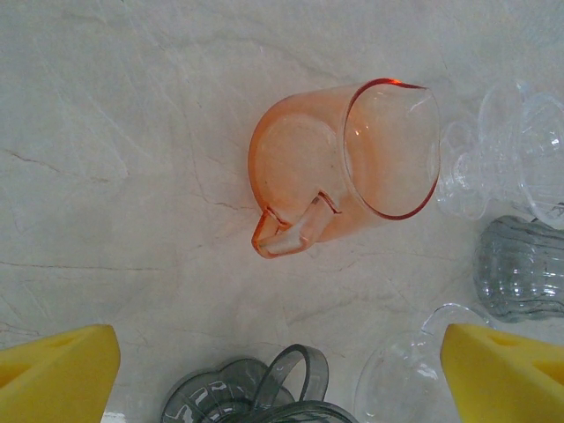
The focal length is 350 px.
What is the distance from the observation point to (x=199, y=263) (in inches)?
8.49

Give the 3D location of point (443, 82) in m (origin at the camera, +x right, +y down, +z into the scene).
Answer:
(0.166, -0.130, 0.342)

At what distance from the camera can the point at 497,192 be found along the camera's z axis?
280 mm

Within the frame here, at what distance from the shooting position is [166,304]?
0.672 ft

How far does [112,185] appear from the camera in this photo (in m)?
0.193

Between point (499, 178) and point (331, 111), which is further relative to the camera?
point (499, 178)

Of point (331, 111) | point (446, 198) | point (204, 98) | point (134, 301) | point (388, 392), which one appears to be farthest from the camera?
point (446, 198)

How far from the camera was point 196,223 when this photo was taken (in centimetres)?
21.6

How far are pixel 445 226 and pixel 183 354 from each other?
0.865 ft

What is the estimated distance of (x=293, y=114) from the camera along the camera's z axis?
202 millimetres

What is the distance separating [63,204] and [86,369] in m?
0.130

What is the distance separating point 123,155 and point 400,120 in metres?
0.170

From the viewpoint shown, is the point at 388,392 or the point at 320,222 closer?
the point at 320,222

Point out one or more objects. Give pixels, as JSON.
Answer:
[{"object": "orange dripper", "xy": [352, 176]}]

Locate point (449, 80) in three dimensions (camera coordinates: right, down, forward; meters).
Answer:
(0.175, -0.134, 0.347)

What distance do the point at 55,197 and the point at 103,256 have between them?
39 mm

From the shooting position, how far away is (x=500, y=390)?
0.070 m

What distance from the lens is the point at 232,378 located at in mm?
210
